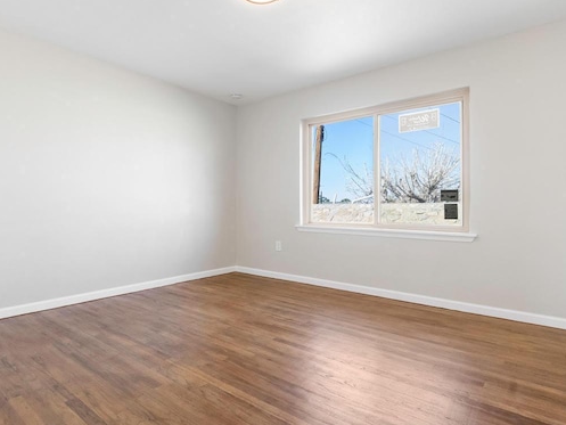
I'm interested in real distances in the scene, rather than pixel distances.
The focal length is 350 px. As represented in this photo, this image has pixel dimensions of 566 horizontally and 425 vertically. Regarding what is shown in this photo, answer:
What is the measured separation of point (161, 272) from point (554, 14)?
176 inches

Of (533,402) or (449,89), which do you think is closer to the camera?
(533,402)

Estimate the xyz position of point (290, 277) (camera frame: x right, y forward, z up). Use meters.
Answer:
(0.09, 4.70, -0.86)

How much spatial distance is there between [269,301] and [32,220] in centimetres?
239

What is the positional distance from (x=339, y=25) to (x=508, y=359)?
8.95 feet

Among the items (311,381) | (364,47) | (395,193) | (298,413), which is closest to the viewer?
(298,413)

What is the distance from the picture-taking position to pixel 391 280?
3899 mm

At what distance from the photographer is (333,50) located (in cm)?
342

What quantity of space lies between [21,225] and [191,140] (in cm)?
225

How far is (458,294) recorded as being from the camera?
3.50 metres

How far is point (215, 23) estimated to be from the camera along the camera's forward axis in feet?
9.38

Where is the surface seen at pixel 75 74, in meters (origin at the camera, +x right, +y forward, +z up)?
(-2.09, 3.34, 1.39)

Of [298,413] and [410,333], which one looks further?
[410,333]

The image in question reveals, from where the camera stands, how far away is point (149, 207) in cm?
408

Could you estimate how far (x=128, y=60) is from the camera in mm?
3555

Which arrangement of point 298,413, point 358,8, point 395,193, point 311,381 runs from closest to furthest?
point 298,413 < point 311,381 < point 358,8 < point 395,193

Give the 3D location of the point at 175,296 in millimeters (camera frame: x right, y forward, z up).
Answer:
(-1169, 3743, -912)

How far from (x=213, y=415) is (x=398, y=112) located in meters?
3.49

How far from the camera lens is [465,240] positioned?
3.44 m

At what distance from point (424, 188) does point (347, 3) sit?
6.65ft

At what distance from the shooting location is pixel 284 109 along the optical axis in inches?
186

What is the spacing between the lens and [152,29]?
9.55 ft

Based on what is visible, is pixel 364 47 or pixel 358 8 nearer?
pixel 358 8
